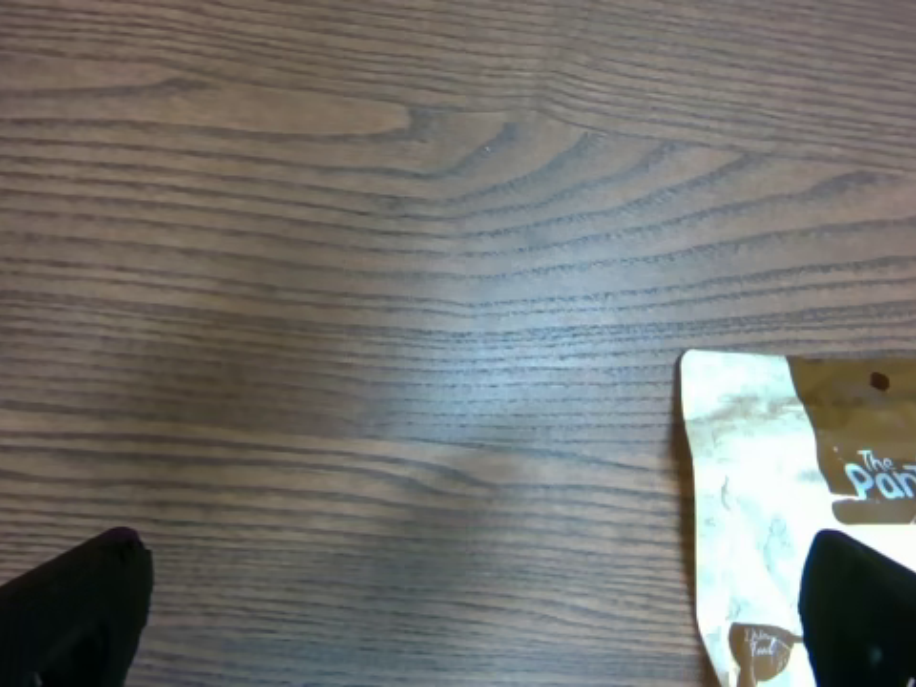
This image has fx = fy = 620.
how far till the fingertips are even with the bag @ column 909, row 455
Around 4.5 inches
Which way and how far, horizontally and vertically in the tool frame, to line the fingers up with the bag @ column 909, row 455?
6.4 inches to the right, then 2.5 inches down
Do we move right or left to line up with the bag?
Right
